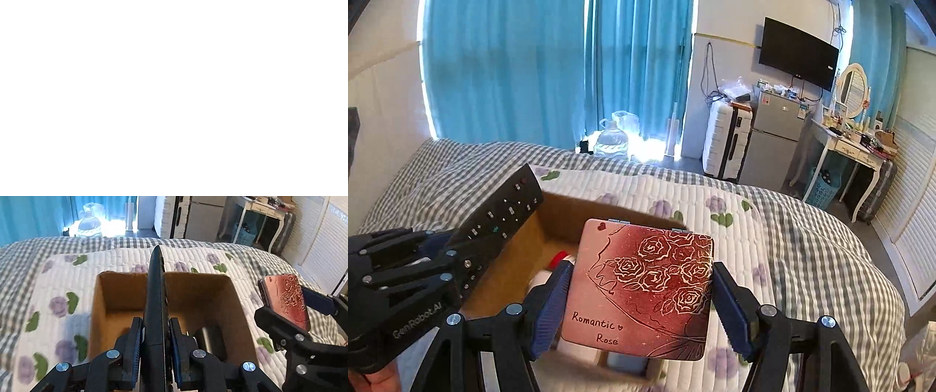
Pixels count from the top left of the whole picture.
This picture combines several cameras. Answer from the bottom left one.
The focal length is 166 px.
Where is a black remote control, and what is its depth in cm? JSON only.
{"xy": [155, 312], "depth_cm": 11.2}
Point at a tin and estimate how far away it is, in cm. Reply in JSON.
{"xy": [287, 301], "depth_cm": 10.9}
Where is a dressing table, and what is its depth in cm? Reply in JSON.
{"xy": [261, 206], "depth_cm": 146.9}
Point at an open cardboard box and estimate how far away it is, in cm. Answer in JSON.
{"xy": [112, 295], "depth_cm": 26.9}
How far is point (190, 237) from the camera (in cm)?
182.8
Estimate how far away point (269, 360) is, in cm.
25.0
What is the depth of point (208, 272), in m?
0.41
